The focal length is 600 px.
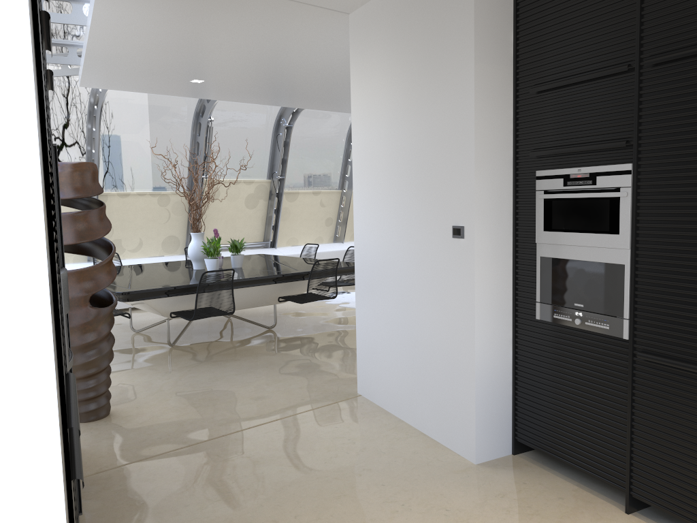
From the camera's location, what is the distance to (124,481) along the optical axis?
334cm

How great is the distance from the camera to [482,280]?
337 cm

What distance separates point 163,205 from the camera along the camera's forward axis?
30.5 feet

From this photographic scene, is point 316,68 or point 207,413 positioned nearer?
point 207,413

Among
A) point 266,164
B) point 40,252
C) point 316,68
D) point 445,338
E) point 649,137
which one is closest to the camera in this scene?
point 40,252

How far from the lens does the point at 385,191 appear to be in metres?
4.18

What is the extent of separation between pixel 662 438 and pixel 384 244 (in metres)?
2.13

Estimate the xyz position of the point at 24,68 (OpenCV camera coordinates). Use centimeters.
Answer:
(-53, -32, 100)

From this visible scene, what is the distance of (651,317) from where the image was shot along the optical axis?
2.70 meters

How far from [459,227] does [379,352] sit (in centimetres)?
137

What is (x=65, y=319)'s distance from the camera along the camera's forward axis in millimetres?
2439

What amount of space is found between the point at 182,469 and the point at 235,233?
7.09 m

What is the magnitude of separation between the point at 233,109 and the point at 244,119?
0.91 ft

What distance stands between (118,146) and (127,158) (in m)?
0.21

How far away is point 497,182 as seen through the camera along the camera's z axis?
337cm

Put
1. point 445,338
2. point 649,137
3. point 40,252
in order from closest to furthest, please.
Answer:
point 40,252
point 649,137
point 445,338

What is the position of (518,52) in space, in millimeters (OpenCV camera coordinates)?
(936, -1153, 3326)

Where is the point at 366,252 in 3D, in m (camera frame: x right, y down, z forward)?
(0.13, -0.07, 4.50)

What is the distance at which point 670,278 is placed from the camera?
2.61 metres

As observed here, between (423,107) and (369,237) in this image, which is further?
(369,237)

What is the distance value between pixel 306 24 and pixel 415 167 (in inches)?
68.4

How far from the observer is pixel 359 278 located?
4642 mm

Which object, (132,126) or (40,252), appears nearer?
(40,252)
